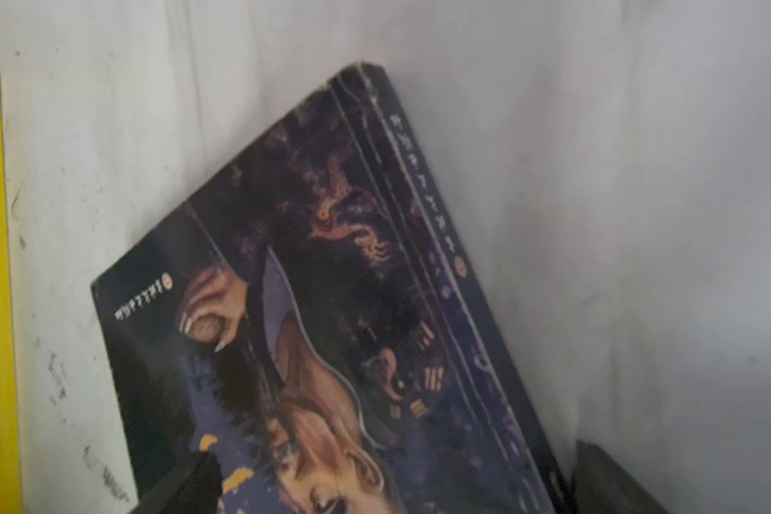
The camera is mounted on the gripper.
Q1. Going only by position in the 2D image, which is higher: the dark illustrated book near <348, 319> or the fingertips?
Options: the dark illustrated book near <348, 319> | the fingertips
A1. the dark illustrated book near <348, 319>

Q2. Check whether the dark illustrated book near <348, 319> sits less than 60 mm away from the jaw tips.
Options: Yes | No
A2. Yes

